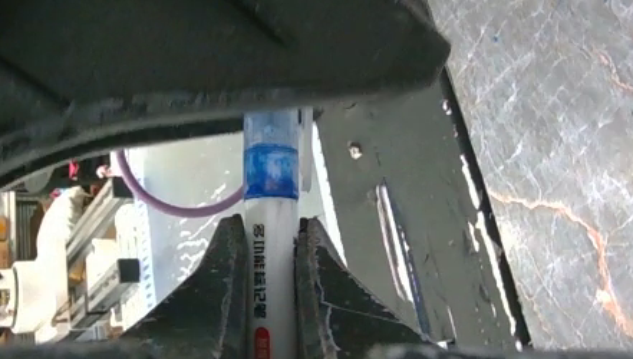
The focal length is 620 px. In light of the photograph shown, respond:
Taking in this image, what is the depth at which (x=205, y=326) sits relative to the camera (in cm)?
8.3

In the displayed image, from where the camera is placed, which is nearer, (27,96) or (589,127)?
(27,96)

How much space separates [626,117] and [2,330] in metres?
0.95

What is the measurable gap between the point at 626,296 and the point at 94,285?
0.70 meters

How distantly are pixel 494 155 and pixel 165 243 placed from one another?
17.34 inches

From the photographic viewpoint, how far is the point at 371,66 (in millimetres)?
119

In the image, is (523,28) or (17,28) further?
(523,28)

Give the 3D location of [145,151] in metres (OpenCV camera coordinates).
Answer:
(-0.206, -0.034, 0.737)

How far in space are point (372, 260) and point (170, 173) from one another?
0.35m

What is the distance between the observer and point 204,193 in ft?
1.98

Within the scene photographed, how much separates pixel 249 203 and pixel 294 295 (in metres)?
0.03

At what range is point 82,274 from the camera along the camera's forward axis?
0.89 metres

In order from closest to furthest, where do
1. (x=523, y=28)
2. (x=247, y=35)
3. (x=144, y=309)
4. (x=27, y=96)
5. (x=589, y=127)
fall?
(x=27, y=96) → (x=247, y=35) → (x=589, y=127) → (x=523, y=28) → (x=144, y=309)

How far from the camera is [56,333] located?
2.975ft

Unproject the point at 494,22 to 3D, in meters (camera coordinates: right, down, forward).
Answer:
(0.093, -0.082, 0.327)

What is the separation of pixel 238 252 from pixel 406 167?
268 millimetres

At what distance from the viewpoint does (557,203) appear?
0.967ft

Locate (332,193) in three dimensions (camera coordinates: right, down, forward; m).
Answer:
(0.010, 0.009, 0.432)

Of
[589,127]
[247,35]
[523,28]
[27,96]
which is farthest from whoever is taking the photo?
[523,28]

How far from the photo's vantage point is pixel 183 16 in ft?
0.34

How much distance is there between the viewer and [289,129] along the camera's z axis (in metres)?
0.13

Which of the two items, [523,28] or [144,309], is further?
[144,309]

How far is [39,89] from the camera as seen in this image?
0.286ft
